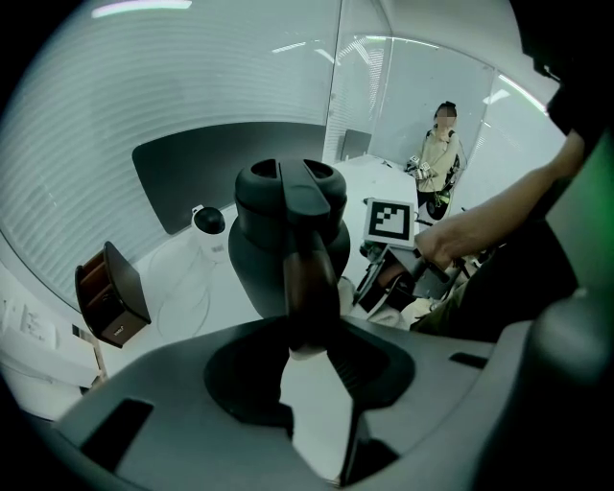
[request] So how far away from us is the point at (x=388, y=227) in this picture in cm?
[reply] Along the camera's viewing axis, the point at (x=388, y=227) is 16.6 cm out.
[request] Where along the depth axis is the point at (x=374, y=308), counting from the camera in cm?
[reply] The depth of the point at (x=374, y=308) is 16.9 cm.
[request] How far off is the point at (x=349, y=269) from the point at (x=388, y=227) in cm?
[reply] The distance of the point at (x=388, y=227) from the point at (x=349, y=269) is about 16.7 cm.
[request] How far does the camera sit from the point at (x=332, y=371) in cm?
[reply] The distance from the camera to the point at (x=332, y=371) is 17.9 cm.
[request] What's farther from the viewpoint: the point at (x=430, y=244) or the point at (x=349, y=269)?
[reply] Of the pair the point at (x=430, y=244) and the point at (x=349, y=269), the one farther out is the point at (x=349, y=269).
